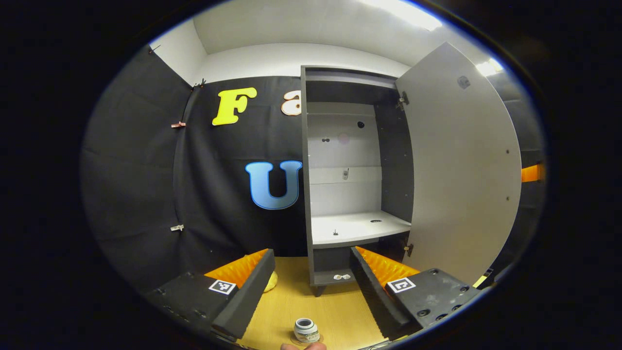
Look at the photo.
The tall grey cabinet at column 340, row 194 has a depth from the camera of 69.8 cm.
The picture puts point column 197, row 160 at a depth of 75.9 cm.
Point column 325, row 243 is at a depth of 40.1 cm.
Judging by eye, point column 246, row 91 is 83.7 cm from the camera.
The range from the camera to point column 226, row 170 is 80.6 cm.
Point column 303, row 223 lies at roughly 85.0 cm from the camera.
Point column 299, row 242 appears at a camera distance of 84.8 cm.
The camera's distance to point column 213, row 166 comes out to 78.8 cm.
